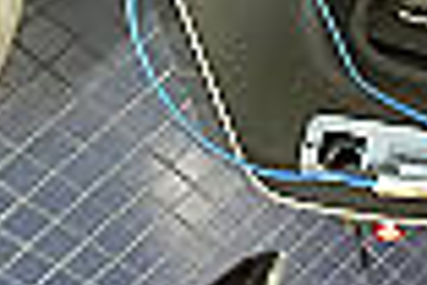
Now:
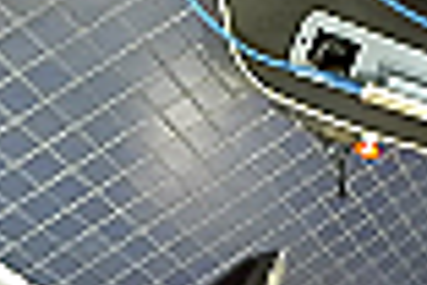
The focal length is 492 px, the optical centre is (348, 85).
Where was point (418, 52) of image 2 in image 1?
[423, 132]
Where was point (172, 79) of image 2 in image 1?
[177, 175]
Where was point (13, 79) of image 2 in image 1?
[20, 205]
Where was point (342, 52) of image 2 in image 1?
[349, 146]
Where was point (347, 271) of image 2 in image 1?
out of view
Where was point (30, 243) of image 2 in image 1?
out of view
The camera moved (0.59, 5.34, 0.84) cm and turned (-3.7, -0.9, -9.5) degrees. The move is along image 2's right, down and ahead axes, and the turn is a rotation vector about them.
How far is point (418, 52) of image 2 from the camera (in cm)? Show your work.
Same point in image 1: (423, 132)
Lens distortion: small
With the camera's turn undone = (423, 132) rotated by (3.7, 0.9, 9.5) degrees = (424, 113)
Shift in y = 113 - 52 = 61 px
Pixels from centre = 113 - 85 = 28 px
Depth = (focal length * move down - pixels from centre * move ahead) / shift = (492 * 5.34 - 28 * 0.84) / 61 = (2627.28 - 23.52) / 61 = 2603.76 / 61 = 42.7 cm
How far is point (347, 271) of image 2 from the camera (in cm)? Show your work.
Same point in image 1: out of view, so can't triangulate
Depth by eye ≈ 98.7 cm
